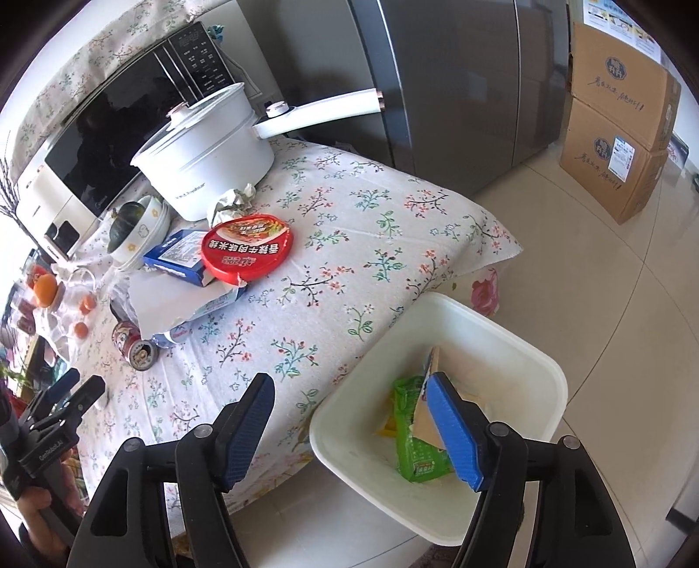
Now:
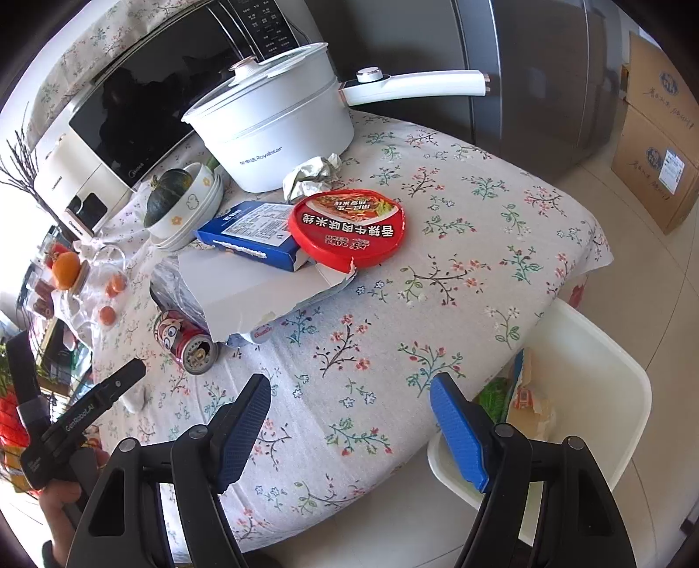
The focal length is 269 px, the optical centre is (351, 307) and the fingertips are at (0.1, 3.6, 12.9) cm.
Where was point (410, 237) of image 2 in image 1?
[294, 252]
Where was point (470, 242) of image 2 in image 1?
[341, 250]
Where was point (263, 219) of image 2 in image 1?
[187, 246]
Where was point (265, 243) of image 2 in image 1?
[184, 265]
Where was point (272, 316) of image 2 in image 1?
[181, 321]
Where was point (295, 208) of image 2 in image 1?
[206, 236]
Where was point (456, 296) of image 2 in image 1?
[320, 298]
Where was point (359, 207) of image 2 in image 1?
[257, 230]
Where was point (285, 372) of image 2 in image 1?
[198, 365]
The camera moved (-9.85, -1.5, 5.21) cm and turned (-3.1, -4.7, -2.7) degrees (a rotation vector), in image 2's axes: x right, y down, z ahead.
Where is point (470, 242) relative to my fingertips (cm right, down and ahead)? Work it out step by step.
In image 1: (341, 250)
Lens distortion: too large to triangulate
Depth by eye ≈ 23.6 cm
Right of the camera ≈ 11.5 cm
Down from the camera ≈ -6.3 cm
From the fingertips = (right, down, depth) - fingertips = (11.5, -6.3, 23.6) - (0.1, 3.6, 12.9) = (11.4, -9.9, 10.7) cm
Is that point where the fingertips would close? no
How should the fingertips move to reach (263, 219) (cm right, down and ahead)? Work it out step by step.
In image 1: (187, 246)
Lens distortion: too large to triangulate
Depth by eye ≈ 28.0 cm
Right of the camera ≈ -9.9 cm
Down from the camera ≈ -9.9 cm
From the fingertips = (right, down, depth) - fingertips = (-9.9, -9.9, 28.0) - (0.1, 3.6, 12.9) = (-10.0, -13.5, 15.1) cm
Is that point where the fingertips would close? no
